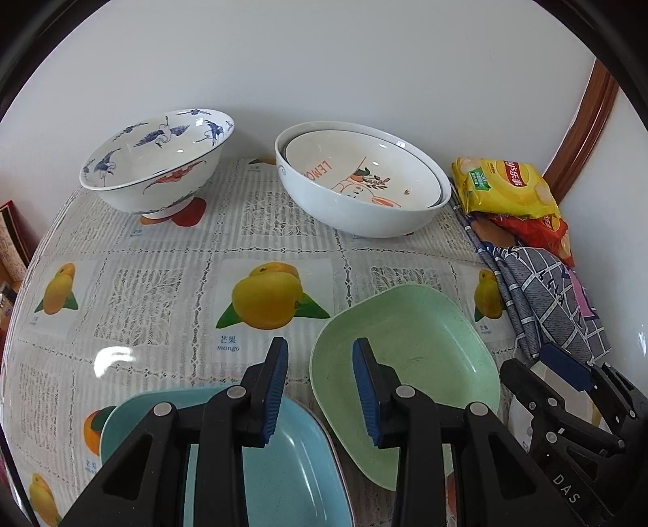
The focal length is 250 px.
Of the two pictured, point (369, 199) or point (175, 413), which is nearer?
point (175, 413)

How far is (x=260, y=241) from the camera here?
0.234m

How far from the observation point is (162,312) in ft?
0.573

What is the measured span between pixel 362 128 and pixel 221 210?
0.717 ft

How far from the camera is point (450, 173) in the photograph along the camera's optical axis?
1.263 feet

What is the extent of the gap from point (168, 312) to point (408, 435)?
0.628 feet

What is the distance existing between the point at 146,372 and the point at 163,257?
0.111 metres

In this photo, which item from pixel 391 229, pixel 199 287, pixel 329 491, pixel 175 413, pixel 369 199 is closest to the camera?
pixel 175 413

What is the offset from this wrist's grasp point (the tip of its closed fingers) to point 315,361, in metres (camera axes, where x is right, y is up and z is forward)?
(-0.003, -0.016, 0.023)

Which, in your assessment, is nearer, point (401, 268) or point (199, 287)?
point (199, 287)

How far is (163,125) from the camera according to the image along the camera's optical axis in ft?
0.761

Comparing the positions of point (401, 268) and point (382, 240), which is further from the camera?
point (382, 240)

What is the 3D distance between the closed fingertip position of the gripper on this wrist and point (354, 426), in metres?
0.075

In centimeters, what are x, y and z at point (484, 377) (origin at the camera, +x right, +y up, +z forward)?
(14.1, -8.2, 16.8)

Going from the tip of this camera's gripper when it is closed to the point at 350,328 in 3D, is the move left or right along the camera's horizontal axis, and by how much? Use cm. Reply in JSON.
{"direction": "right", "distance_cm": 2.3}

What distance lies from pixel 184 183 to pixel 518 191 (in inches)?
16.76

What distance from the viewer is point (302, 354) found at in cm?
18.0

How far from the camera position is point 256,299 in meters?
0.193

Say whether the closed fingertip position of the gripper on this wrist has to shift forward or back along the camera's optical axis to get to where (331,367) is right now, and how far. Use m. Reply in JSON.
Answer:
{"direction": "forward", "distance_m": 0.038}

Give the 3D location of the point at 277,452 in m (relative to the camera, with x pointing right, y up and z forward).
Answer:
(-0.027, -0.107, 0.128)

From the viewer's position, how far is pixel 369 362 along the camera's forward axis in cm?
9.7

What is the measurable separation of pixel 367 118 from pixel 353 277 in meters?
0.254

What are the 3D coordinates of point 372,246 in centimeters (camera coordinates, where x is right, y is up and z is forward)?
(5.4, 3.7, 25.3)

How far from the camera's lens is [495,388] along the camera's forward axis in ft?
0.508

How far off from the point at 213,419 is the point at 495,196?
38.8cm

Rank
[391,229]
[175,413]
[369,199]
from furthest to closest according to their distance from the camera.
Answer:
[369,199], [391,229], [175,413]

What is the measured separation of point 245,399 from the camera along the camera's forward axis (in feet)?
0.242
